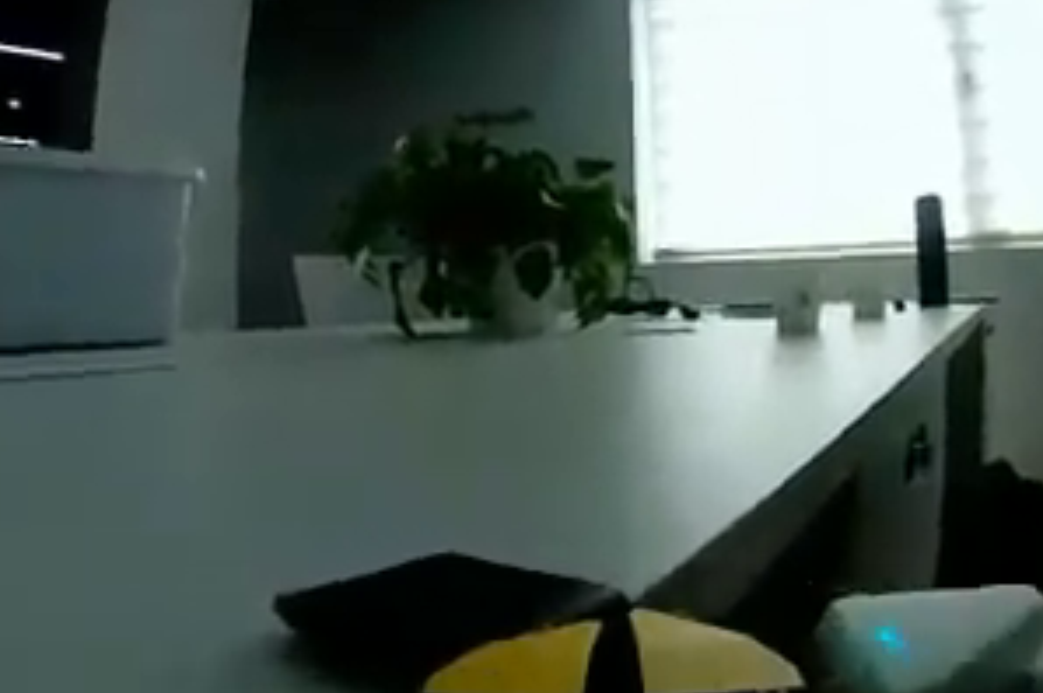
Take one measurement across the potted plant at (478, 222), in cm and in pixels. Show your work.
Actual size ≈ 40.7 cm
Edge pixels: (344, 222), (631, 222)
Size in pixels = 631 - 344 = 287 px
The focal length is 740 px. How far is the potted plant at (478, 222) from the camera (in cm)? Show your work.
Distance = focal length · actual size / size in pixels = 740 · 40.7 / 287 = 104.9 cm
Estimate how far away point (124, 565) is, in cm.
15.0
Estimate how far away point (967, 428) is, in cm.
126.6
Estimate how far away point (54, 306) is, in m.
0.71
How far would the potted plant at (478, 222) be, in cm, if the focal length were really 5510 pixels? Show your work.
Distance = focal length · actual size / size in pixels = 5510 · 40.7 / 287 = 781.4 cm
